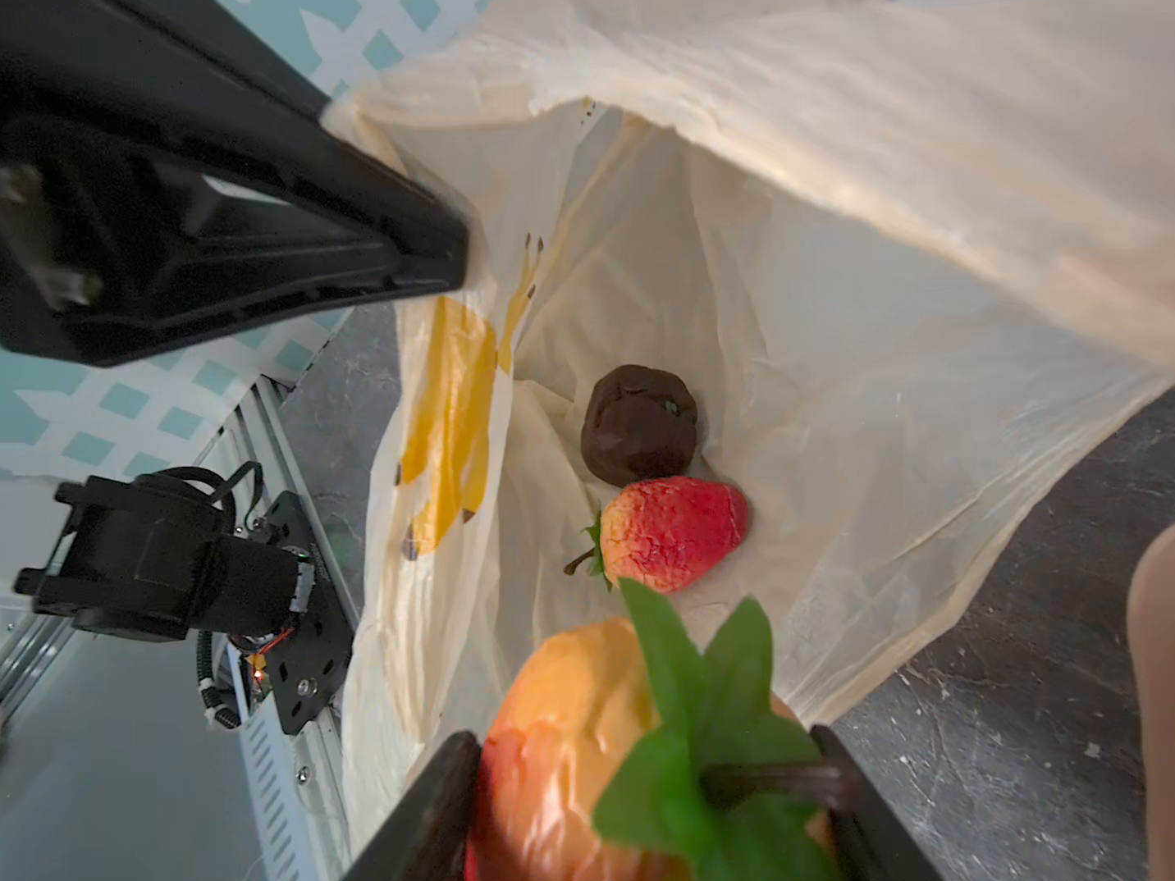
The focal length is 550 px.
- Say which is more distant from the camera: the plastic bag or the strawberry at (674,522).
- The strawberry
- need width of the dark brown fruit
- 5.9 centimeters
- How far into the scene is the dark brown fruit, counting from the camera?
- 27.8 centimeters
